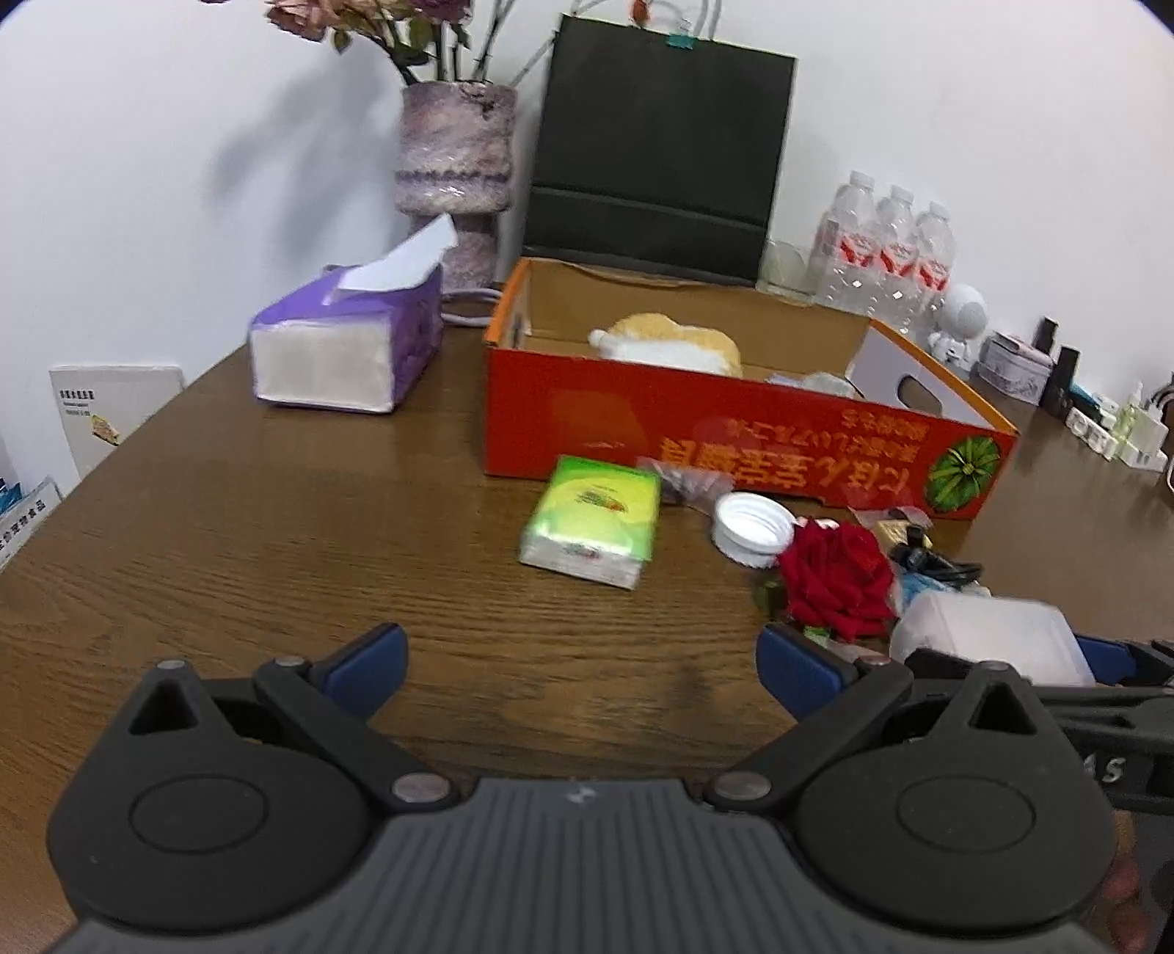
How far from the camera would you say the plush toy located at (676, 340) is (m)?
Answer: It's 0.327 m away.
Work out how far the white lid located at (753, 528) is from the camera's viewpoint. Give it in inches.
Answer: Close to 9.7 in.
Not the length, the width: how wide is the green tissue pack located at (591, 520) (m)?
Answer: Something like 0.052 m.
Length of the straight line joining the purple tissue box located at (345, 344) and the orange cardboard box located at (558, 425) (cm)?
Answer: Somewhere around 14.5 cm.
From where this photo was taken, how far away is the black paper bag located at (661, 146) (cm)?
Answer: I'd estimate 47.7 cm.
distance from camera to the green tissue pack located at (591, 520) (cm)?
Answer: That's 23.0 cm.
